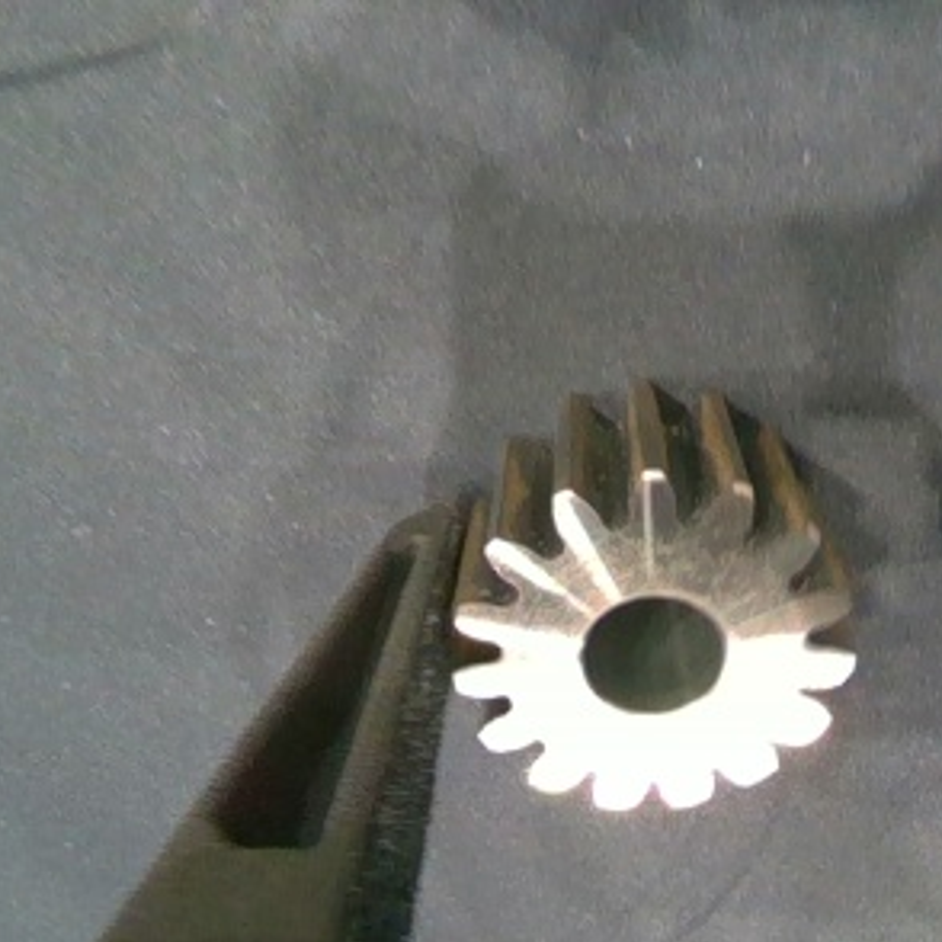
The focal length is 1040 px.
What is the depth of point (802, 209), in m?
0.110
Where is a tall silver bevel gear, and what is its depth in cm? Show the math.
Location: (645, 642)
Endpoints: (655, 389), (655, 793)
Span in the image = 793 − 389 = 404 px
Actual span ≈ 4.6 cm
Depth = focal length × actual span ÷ span in the image = 1040 × 4.6 ÷ 404 = 11.8 cm
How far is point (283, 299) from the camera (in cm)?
11.2
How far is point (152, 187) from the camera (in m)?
0.106
